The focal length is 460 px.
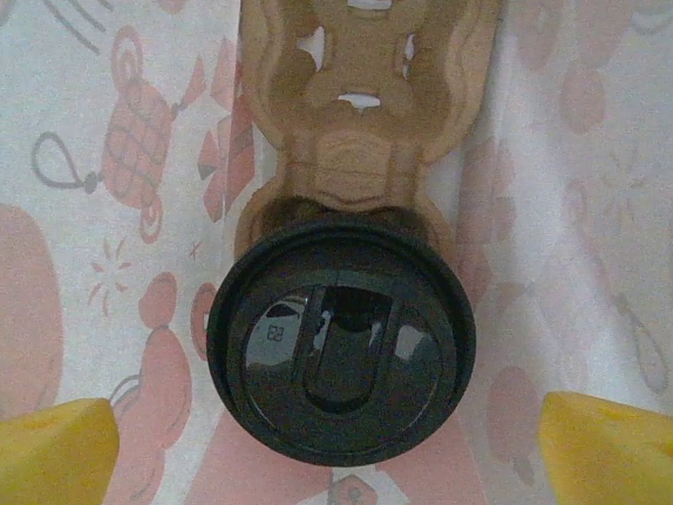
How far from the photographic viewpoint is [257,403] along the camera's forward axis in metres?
0.147

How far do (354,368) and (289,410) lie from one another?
1.01 inches

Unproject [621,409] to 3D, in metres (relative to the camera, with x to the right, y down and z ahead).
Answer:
(0.051, 0.028, 0.082)

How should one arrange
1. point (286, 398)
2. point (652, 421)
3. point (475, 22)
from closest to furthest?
point (652, 421) < point (286, 398) < point (475, 22)

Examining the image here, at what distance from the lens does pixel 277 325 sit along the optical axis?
14.0 cm

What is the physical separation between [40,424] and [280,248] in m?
0.085

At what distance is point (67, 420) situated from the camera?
79 millimetres

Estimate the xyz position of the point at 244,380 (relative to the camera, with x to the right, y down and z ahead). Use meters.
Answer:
(-0.029, 0.040, 0.144)

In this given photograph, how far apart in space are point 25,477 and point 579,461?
91 millimetres

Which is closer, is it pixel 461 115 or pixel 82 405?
pixel 82 405

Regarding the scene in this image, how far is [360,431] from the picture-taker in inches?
5.83

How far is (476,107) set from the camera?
0.632 feet

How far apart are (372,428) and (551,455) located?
6.6 centimetres

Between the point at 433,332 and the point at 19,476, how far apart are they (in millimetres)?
107

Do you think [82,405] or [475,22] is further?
[475,22]

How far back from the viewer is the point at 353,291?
0.137m

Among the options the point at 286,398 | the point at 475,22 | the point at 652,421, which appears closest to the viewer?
the point at 652,421

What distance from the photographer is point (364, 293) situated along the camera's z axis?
5.41 inches

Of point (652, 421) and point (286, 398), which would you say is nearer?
point (652, 421)

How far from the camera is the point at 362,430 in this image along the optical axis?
0.485 feet

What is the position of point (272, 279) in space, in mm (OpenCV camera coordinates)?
(-19, 8, 139)

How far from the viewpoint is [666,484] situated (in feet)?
0.206
